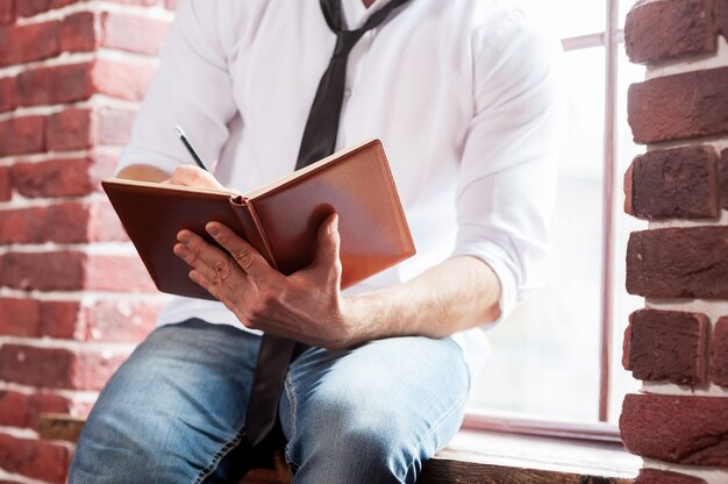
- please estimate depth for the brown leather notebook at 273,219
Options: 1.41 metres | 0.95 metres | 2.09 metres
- 1.41 metres
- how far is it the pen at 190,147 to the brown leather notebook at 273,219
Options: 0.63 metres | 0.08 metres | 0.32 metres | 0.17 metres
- 0.17 metres
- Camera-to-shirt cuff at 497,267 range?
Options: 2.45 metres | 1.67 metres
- 1.67 metres
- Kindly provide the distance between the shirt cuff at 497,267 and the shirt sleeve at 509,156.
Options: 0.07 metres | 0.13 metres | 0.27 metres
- 0.13 metres
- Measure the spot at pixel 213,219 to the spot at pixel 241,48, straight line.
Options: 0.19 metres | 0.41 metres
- 0.41 metres
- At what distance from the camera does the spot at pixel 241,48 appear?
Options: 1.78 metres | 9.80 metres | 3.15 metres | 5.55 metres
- 1.78 metres
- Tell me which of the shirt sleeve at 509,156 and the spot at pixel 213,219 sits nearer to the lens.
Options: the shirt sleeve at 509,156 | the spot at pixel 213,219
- the spot at pixel 213,219
